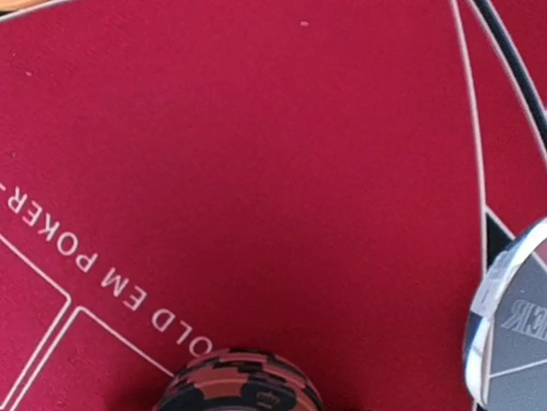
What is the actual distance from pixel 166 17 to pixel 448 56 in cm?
6.4

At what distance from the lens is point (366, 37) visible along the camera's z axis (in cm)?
8.6

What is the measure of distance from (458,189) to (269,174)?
44mm

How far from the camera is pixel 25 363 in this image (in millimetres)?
87

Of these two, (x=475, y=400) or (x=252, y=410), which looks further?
(x=475, y=400)

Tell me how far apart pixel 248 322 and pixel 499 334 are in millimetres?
62

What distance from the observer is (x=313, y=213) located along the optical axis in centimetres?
8.9

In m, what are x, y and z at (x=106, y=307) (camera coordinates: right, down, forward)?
(-0.038, 0.023, 0.087)

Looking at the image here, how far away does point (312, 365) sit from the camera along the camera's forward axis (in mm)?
92

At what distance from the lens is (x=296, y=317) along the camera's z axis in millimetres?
90

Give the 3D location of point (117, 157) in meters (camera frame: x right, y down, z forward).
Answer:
(-0.033, -0.011, 0.085)

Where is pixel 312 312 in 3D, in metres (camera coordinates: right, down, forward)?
(0.009, 0.024, 0.090)

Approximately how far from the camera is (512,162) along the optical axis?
9.1cm

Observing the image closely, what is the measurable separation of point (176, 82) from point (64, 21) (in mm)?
32

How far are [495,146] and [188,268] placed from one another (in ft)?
0.25

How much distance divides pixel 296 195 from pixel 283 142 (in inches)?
0.45

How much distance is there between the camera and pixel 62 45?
8.2 centimetres

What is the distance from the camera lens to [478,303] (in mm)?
92

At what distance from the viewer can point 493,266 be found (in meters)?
0.09
